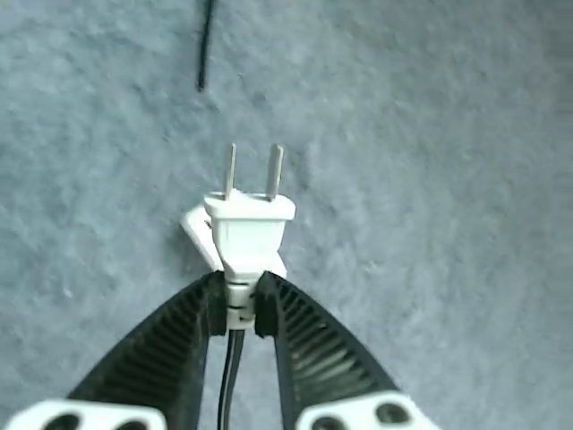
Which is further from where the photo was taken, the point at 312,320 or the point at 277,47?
the point at 277,47

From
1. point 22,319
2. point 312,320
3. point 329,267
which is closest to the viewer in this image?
point 312,320

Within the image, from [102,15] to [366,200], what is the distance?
0.179 meters

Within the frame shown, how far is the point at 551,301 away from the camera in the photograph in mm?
285

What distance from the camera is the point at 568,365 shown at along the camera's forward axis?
0.282 m

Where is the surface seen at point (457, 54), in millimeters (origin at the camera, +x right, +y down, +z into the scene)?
(127, -113, 293)

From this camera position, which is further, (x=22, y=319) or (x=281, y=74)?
(x=281, y=74)

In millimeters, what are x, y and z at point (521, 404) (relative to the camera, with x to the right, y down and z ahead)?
(158, 127, 266)

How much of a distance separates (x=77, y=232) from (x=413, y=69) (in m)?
0.231

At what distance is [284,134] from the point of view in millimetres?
239

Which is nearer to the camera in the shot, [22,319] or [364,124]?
[22,319]

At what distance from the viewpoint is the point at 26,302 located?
0.187 m

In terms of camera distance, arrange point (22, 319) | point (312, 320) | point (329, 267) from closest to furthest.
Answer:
point (312, 320) → point (22, 319) → point (329, 267)

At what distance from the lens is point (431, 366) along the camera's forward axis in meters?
0.248

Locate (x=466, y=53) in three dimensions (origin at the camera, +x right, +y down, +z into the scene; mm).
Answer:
(135, -114, 296)

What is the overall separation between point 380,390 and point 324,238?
15.6 cm

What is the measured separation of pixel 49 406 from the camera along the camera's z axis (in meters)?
0.072

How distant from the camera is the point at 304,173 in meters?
0.239

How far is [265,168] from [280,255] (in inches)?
1.97

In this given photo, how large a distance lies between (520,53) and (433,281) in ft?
0.643

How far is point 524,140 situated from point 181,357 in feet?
0.992

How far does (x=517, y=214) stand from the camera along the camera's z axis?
286 mm

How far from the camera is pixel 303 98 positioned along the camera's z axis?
0.247 meters
